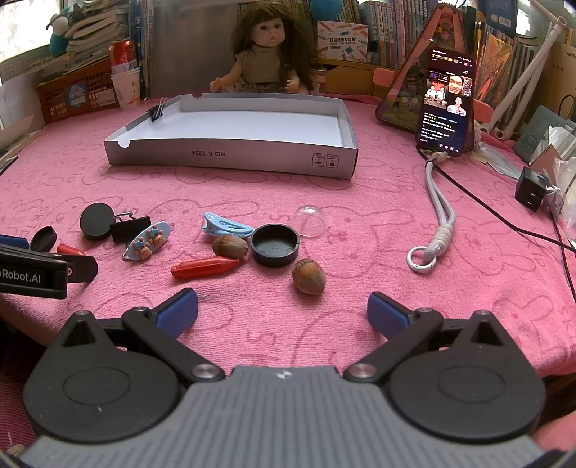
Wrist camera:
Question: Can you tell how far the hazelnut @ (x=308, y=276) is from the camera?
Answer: approx. 158 millimeters

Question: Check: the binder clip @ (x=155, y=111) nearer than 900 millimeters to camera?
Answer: yes

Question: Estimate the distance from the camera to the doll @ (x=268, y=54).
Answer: approx. 459 millimeters

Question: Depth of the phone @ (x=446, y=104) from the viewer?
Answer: approx. 317 millimeters

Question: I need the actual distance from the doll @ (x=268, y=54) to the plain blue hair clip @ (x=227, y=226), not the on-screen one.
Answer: approx. 441 millimeters

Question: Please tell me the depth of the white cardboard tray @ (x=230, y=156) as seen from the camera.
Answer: approx. 266 millimeters

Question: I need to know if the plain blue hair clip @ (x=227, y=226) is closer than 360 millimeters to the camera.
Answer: yes

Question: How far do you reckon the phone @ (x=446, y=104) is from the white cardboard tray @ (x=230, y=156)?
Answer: approx. 322 millimeters

